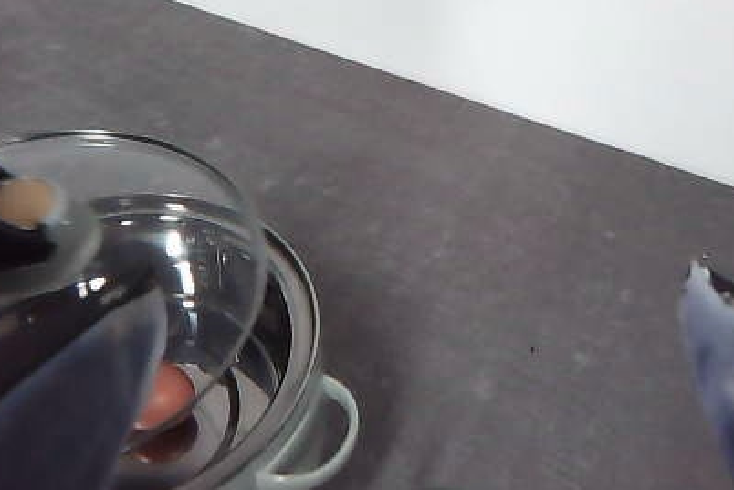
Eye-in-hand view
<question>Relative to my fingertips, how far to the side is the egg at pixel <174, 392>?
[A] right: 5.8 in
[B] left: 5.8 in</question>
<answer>[B]</answer>
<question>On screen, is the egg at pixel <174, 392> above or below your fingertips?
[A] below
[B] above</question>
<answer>[A]</answer>
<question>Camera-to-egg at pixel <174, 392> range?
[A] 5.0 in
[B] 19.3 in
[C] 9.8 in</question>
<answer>[B]</answer>
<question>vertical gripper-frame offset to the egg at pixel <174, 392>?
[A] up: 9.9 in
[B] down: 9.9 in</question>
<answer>[B]</answer>
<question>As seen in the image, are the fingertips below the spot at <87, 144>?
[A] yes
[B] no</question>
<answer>[A]</answer>
